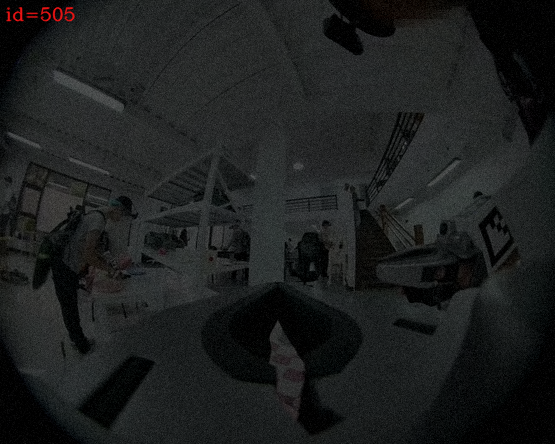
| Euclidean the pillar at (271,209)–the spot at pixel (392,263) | 0.968 meters |
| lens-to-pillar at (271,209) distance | 1.072 meters |
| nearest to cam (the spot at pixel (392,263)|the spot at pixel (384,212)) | The spot at pixel (392,263) |
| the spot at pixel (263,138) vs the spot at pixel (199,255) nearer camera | The spot at pixel (199,255) |
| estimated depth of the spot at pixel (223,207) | 1.008 meters |
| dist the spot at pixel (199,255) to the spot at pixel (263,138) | 1.313 meters |
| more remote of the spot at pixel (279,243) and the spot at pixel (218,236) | The spot at pixel (218,236) |
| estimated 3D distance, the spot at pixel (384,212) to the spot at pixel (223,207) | 4.926 meters |
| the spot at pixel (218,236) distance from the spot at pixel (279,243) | 5.886 meters |
